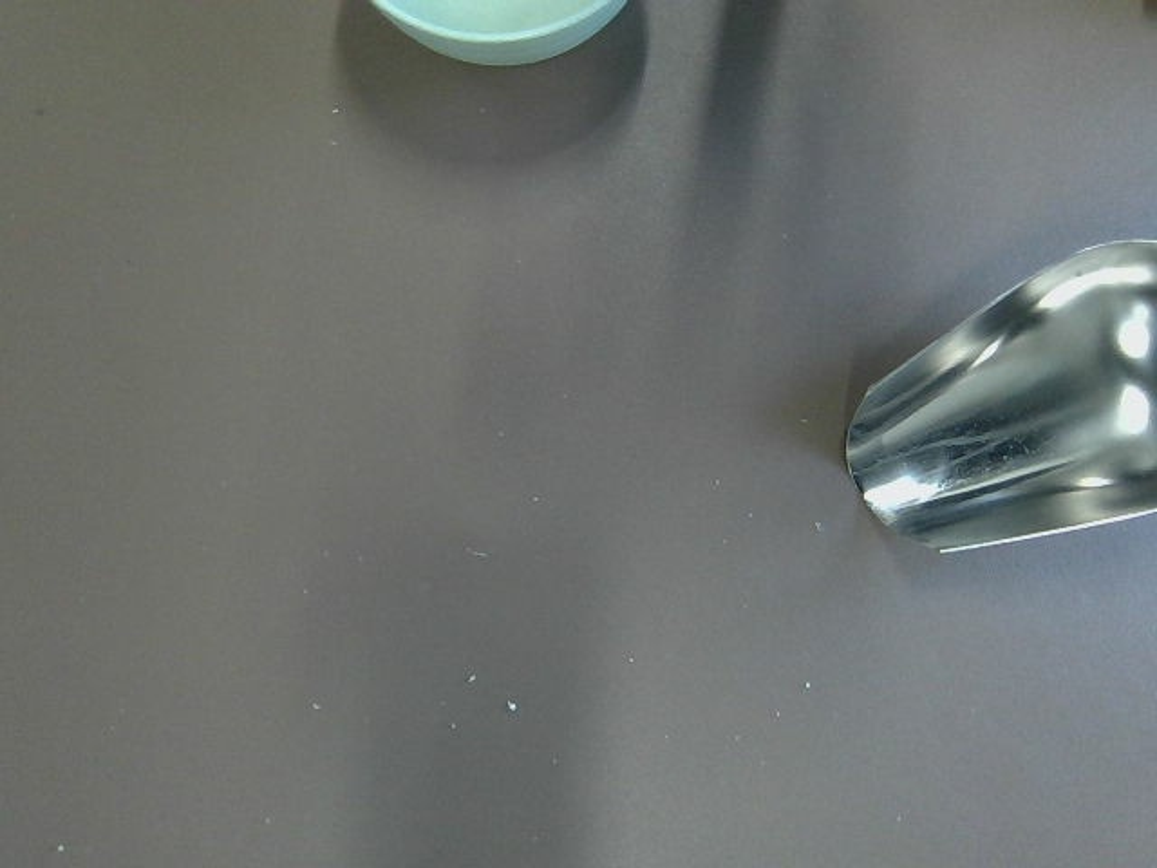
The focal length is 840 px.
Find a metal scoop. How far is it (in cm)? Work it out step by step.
Position in the image: (1015, 433)
Endpoints: (992, 303), (1035, 536)
Apparent span = √((1035 - 992)² + (536 - 303)²) = 237 px
True span ≈ 8.9 cm
Depth = focal length · true span / apparent span = 840 · 8.9 / 237 = 31.5 cm
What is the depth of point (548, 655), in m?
0.335
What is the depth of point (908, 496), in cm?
32.4
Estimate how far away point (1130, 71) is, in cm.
34.8
